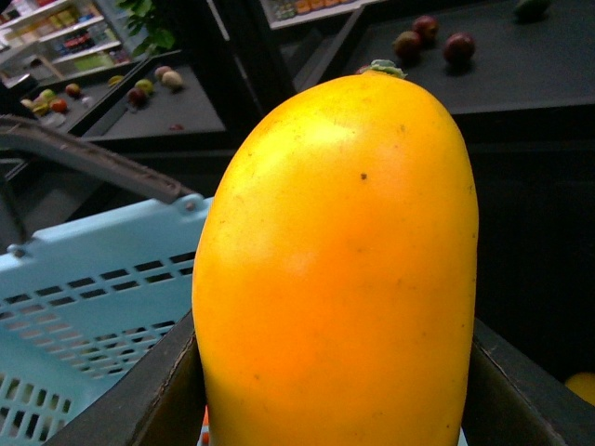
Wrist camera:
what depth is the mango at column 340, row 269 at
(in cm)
The camera is 6.4 cm from the mango at column 340, row 269.
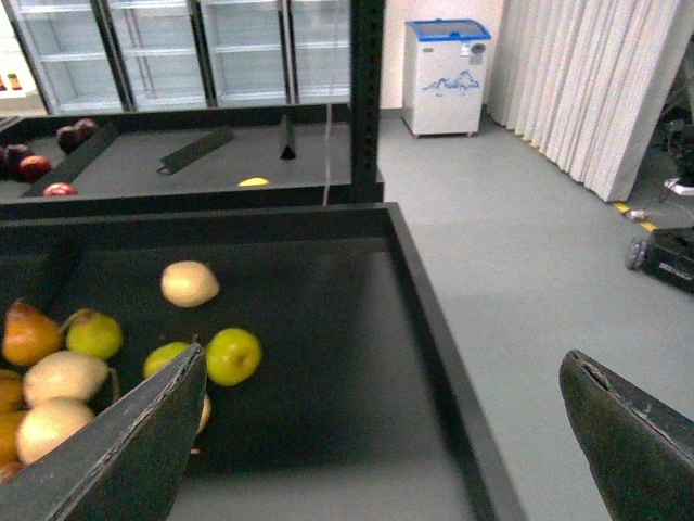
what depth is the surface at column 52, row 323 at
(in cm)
The camera is 66.0 cm from the surface at column 52, row 323.
